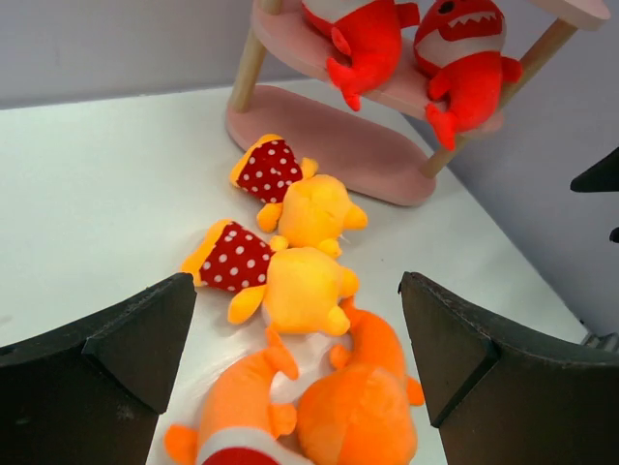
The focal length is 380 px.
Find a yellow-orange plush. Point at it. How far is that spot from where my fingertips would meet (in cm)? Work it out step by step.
Where the fingertips would meet: pixel (297, 279), depth ≈ 14.9 cm
Yellow-orange plush: pixel (310, 205), depth ≈ 48.3 cm
Ahead = object depth − fingertip depth = 48.3 − 14.9 = 33.4 cm
Right of the fingertips ≈ 0.4 cm
Down from the fingertips ≈ -5.7 cm
Straight-line distance = √(ahead² + right² + down²) = √(33.4² + 0.4² + (-5.7)²) = 33.9 cm
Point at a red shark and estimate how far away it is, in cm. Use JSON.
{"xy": [458, 43], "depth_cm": 48.1}
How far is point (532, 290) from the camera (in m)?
0.685
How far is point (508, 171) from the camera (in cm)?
75.7
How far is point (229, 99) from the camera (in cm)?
60.0
